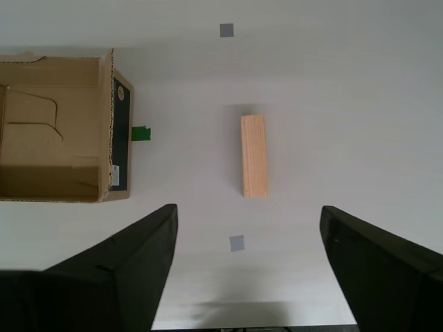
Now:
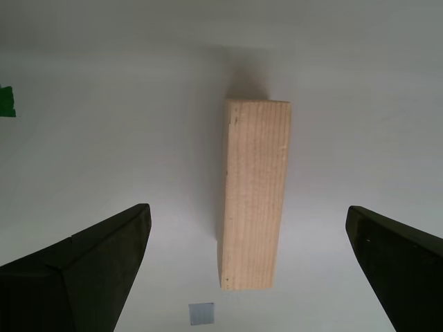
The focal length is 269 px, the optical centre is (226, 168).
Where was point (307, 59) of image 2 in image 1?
[274, 106]
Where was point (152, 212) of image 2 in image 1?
[208, 182]
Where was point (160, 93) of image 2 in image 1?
[211, 125]
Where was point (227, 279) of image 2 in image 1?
[246, 191]
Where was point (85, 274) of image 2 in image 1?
on the gripper
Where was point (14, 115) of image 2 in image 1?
[150, 139]
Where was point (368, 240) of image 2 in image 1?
on the gripper
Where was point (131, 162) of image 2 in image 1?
[198, 157]
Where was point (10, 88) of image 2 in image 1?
[149, 128]
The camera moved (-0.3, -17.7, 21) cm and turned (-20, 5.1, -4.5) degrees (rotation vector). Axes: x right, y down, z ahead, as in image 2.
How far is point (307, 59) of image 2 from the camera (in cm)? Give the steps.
Match in image 1: (274, 106)
Lens distortion: small
Without the rotation = (274, 106) rotated by (20, -5.1, 4.5) degrees = (264, -1)
Shift in y = -1 − 59 = -60 px
Pixels from centre = -1 − 168 = -169 px
Depth = (focal length × move down − pixels from centre × move ahead) / shift = (269 × (-17.7) − (-169) × 21) / (-60) = (-4761.3 − (-3549)) / (-60) = -1212.3 / (-60) = 20.2 cm
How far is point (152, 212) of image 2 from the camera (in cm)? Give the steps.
Match in image 1: (208, 182)
Lens distortion: small
Without the rotation = (208, 182) rotated by (20, -5.1, 4.5) degrees = (185, 83)
Shift in y = 83 − 212 = -129 px
Pixels from centre = 83 − 168 = -85 px
Depth = (focal length × move down − pixels from centre × move ahead) / shift = (269 × (-17.7) − (-85) × 21) / (-129) = (-4761.3 − (-1785)) / (-129) = -2976.3 / (-129) = 23.1 cm
